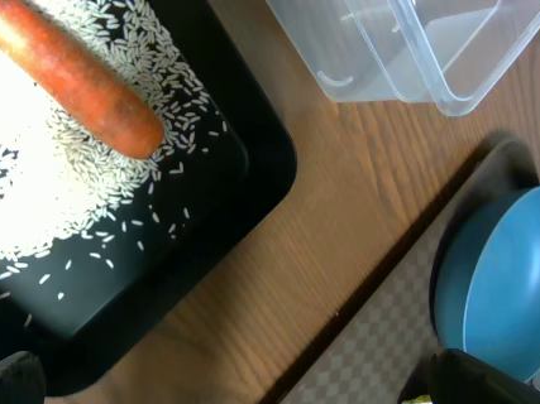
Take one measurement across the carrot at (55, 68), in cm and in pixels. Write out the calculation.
Actual size ≈ 2.7 cm
Endpoints: (41, 85), (79, 42)
Apparent size = √((79 - 41)² + (85 - 42)²) = 57 px
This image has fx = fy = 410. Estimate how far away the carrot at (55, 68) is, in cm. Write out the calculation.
Distance = focal length · actual size / apparent size = 410 · 2.7 / 57 = 19.4 cm
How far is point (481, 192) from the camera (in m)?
0.386
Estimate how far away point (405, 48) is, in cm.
19.9
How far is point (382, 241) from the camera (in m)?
0.343
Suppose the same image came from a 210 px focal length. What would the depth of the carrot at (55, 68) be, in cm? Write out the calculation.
Distance = focal length · actual size / apparent size = 210 · 2.7 / 57 = 9.9 cm
